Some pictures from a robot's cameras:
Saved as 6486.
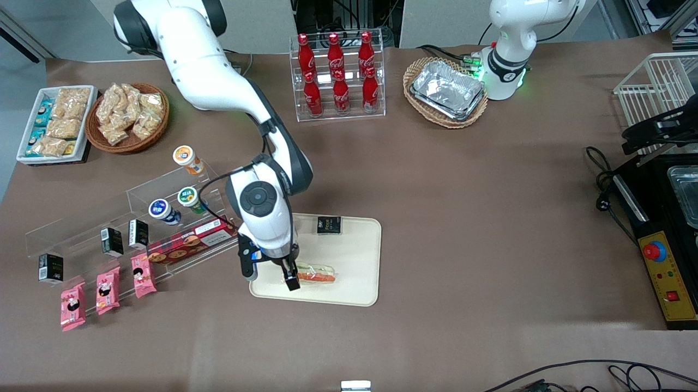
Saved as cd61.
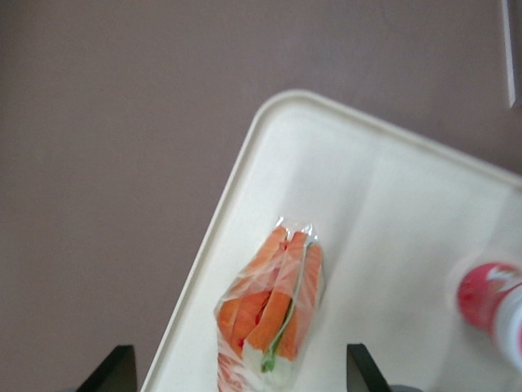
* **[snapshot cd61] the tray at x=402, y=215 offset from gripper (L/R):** Right by 10.8 centimeters
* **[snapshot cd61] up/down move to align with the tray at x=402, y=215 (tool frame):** Up by 4.6 centimeters
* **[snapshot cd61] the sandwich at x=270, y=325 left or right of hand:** Right
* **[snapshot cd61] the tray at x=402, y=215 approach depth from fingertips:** 11.5 centimeters
